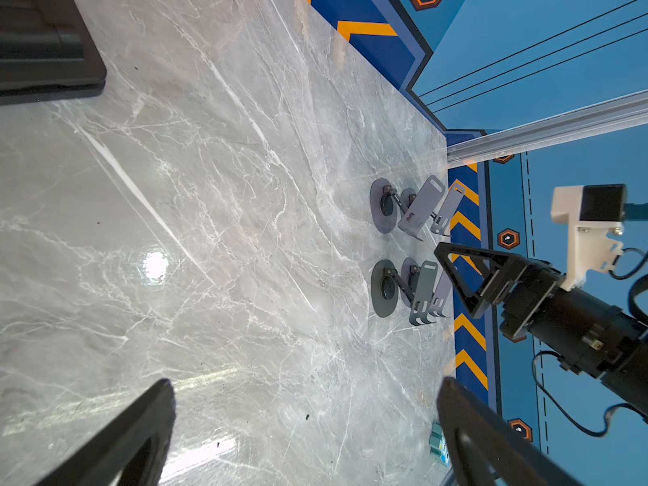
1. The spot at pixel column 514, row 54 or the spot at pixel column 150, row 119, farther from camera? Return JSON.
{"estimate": "spot at pixel column 514, row 54"}
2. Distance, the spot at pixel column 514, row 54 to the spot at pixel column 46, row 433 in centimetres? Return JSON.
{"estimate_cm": 65.6}
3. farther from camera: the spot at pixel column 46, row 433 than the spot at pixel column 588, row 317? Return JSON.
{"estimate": false}
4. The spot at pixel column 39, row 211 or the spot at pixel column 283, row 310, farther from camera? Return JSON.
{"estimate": "spot at pixel column 283, row 310"}
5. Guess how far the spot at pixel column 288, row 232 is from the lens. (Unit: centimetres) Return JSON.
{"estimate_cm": 28.8}
